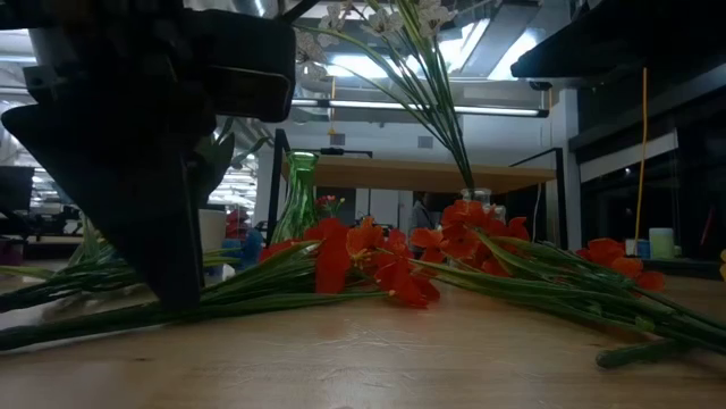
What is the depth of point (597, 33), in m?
0.254
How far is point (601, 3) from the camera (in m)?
0.243
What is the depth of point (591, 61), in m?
0.256
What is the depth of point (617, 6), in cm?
24.2
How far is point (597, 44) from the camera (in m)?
0.254
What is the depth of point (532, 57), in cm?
27.1
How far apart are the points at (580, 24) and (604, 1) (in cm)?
1.7
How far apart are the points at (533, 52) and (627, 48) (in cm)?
5.7
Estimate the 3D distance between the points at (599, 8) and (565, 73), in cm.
6.2
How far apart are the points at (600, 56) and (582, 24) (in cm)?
2.5
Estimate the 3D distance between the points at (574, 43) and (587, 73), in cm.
5.6
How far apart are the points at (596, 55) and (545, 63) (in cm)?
3.1
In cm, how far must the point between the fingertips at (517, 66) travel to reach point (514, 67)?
1.4
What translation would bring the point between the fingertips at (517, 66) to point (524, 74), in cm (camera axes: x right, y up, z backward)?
1.1, -0.2, -1.3
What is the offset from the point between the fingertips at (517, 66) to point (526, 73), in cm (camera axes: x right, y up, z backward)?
1.3, -0.1, -1.2
